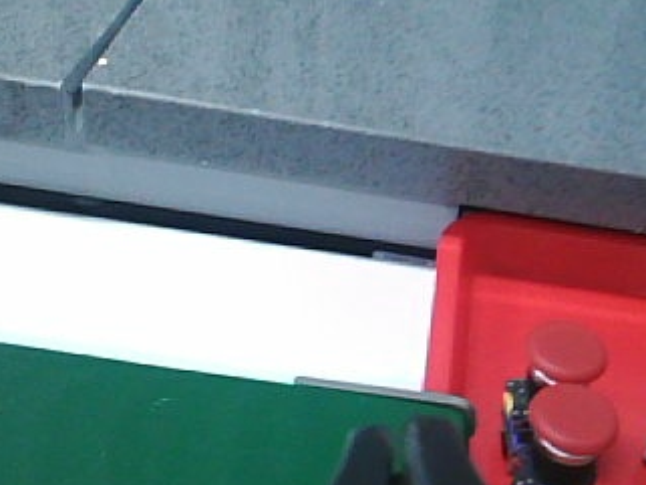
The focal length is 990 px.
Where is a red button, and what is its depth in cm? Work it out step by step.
Location: (572, 415)
Edge pixels: (530, 421), (616, 421)
Apparent span = 616 - 530 = 86 px
Actual span ≈ 3.7 cm
Depth = focal length × actual span / apparent span = 990 × 3.7 / 86 = 42.6 cm
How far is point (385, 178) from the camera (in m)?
0.565
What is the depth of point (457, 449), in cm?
10.4
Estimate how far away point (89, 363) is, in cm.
42.1
